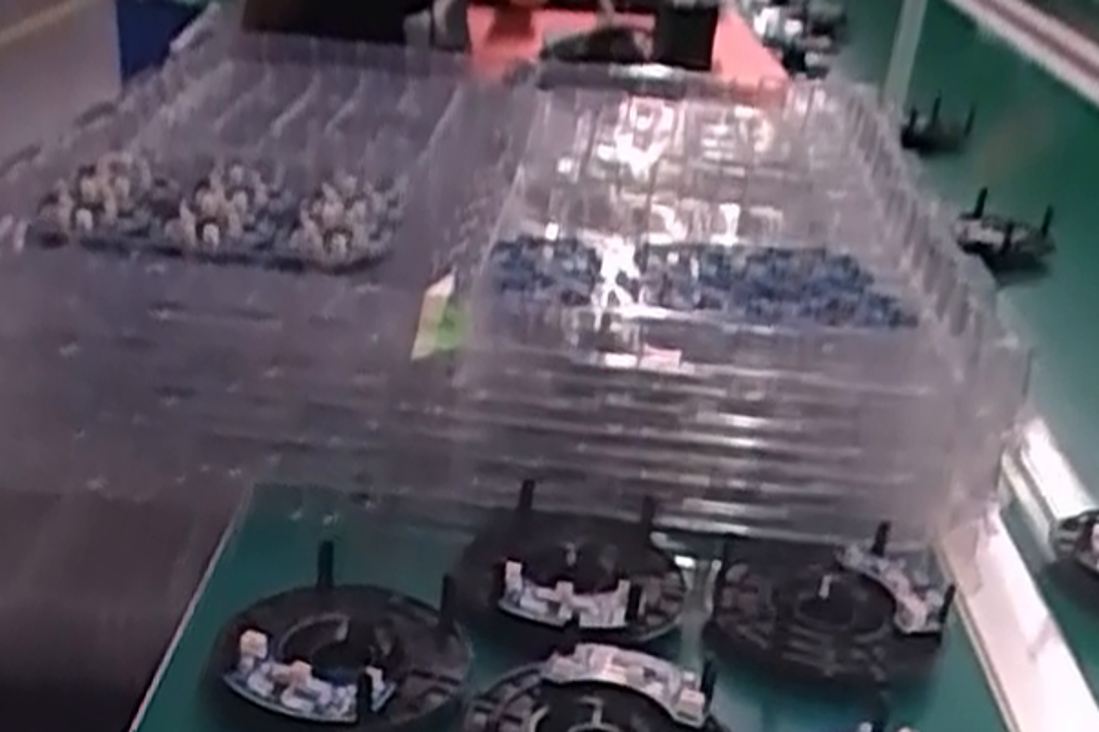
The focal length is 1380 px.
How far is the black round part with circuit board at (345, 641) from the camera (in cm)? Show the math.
Opposite edges: (218, 647), (470, 645)
Actual size ≈ 9.9 cm
Apparent size = √((470 − 218)² + (647 − 645)²) = 252 px
Distance from the camera = focal length × actual size / apparent size = 1380 × 9.9 / 252 = 54.2 cm
